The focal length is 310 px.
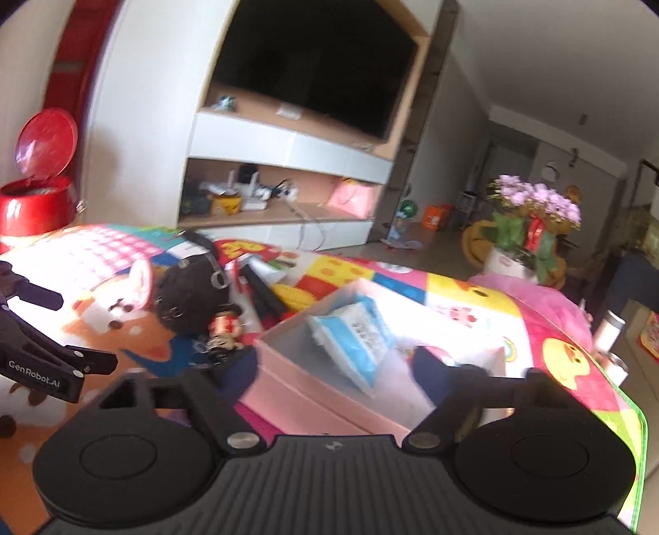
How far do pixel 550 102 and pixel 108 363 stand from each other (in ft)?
16.90

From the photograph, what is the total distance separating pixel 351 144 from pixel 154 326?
2120mm

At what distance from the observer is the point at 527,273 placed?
1006 mm

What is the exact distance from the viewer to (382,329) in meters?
0.31

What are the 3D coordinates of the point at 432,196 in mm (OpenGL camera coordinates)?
(1446, 1192, -4230)

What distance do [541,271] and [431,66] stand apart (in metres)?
2.24

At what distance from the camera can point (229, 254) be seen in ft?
1.50

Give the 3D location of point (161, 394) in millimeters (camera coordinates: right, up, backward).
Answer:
(-50, -34, -75)

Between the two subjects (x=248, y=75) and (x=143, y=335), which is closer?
(x=143, y=335)

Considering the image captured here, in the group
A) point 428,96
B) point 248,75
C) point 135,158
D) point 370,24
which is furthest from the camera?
point 428,96

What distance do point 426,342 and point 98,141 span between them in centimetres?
116.5

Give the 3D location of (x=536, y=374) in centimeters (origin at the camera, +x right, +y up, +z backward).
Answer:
(6.5, -3.1, -7.9)

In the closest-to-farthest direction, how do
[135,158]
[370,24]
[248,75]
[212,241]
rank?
[212,241], [135,158], [248,75], [370,24]

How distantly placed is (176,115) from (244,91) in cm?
46.8

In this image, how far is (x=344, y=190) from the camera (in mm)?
2295

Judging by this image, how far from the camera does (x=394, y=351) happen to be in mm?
321

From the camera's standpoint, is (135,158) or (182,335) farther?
(135,158)

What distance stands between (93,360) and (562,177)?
5940mm

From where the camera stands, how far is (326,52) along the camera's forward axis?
142.8cm

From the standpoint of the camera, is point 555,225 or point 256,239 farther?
point 256,239

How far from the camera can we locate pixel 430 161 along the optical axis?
3.64m

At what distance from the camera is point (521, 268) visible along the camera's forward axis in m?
1.02

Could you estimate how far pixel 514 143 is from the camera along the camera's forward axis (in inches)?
184.48
